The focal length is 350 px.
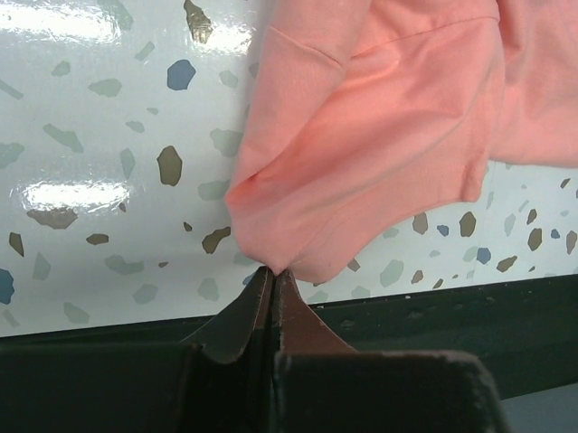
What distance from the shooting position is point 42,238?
17.6 centimetres

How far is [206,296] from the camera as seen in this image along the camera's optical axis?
0.682 ft

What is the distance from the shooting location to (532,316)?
288 millimetres

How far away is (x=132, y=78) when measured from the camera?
0.168 metres

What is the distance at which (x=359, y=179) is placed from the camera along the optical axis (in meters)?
0.186

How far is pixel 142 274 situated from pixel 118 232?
26 millimetres

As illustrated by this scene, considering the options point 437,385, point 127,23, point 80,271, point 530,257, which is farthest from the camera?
point 530,257

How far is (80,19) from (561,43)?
264 millimetres

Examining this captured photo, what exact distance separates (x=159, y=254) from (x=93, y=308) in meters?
0.046

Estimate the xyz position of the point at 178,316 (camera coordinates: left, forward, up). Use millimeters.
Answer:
(65, 206, -59)

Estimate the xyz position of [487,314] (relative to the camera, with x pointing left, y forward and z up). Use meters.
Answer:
(-0.157, 0.273, -0.077)

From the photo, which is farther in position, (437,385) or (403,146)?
(403,146)

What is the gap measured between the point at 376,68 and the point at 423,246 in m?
0.122

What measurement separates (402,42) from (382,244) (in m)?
0.121

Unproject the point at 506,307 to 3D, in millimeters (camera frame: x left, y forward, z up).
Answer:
(-176, 278, -74)

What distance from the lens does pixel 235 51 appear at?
177 millimetres

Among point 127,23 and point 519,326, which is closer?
point 127,23

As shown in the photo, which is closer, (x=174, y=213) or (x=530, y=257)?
(x=174, y=213)

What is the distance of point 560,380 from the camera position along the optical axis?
31.9cm

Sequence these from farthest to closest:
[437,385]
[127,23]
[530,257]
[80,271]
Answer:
[530,257], [80,271], [127,23], [437,385]

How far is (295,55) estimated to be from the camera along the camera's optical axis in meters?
0.165

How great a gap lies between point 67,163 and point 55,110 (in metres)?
0.024

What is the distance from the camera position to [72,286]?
0.608 feet
